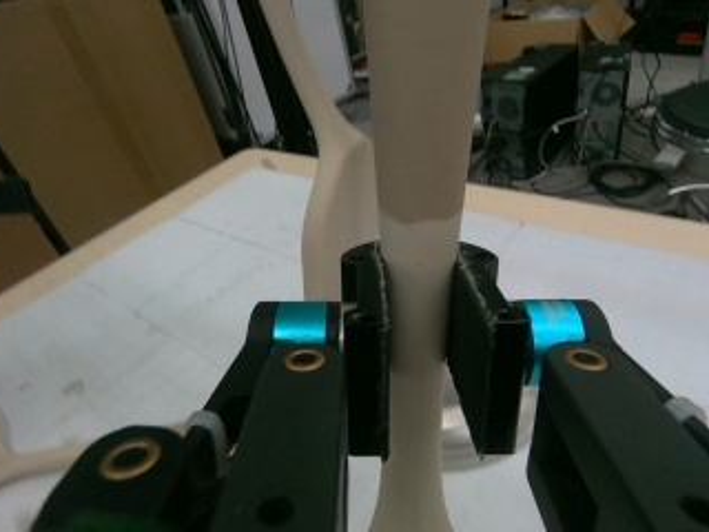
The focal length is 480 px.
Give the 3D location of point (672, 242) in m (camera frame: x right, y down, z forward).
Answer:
(0.254, -0.019, 0.376)

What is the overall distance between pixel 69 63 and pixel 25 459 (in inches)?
70.55

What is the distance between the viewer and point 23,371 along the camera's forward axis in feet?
1.392

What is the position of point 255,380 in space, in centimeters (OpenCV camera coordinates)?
(-1.5, 1.7, 7.4)

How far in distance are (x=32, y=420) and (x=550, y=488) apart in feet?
1.373

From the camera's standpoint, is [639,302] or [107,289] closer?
[639,302]

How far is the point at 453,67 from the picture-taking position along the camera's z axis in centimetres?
6.9

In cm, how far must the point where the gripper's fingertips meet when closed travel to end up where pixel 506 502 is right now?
18.6

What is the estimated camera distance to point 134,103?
188.8 centimetres

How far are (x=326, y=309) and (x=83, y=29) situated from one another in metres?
2.063

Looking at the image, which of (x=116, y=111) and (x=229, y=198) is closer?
(x=229, y=198)

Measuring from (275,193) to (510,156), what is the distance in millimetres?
1303

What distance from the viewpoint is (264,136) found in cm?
194.1

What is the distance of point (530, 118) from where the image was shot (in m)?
1.574

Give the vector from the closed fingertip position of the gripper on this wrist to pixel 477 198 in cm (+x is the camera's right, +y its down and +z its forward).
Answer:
(11.5, -7.6, 38.2)

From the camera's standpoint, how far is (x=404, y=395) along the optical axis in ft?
0.306

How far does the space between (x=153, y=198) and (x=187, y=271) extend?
1732 mm

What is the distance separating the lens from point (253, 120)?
71.05 inches

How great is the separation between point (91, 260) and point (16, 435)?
0.872 ft

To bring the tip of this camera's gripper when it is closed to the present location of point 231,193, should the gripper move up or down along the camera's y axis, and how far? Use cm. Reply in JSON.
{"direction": "up", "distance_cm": 9.9}

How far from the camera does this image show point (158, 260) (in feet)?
1.726

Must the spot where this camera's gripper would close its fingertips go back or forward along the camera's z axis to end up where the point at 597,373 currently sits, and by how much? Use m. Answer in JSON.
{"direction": "back", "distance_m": 0.047}

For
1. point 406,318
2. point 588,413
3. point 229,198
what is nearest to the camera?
point 588,413

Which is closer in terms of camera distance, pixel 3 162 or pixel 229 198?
pixel 229 198

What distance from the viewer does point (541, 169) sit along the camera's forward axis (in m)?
1.715

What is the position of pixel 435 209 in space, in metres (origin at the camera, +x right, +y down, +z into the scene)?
(0.013, -0.009, 0.080)

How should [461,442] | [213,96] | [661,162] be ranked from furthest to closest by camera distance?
[213,96], [661,162], [461,442]
